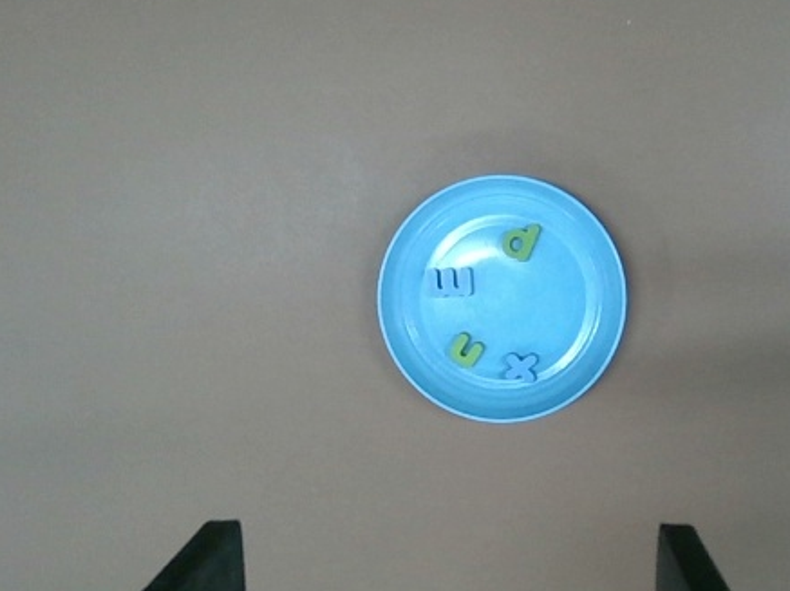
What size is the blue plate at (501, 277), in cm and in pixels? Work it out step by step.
Physical span ≈ 20.0 cm
Edge pixels: (378, 299), (626, 299)
Apparent span = 626 − 378 = 248 px
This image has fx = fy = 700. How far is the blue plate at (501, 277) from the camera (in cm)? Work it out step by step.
Depth = focal length × physical span ÷ apparent span = 700 × 20.0 ÷ 248 = 56.5 cm
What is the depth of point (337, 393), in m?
0.607
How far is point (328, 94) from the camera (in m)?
0.584
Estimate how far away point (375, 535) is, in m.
0.618
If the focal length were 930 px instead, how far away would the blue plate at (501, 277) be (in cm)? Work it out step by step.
Depth = focal length × physical span ÷ apparent span = 930 × 20.0 ÷ 248 = 75.0 cm
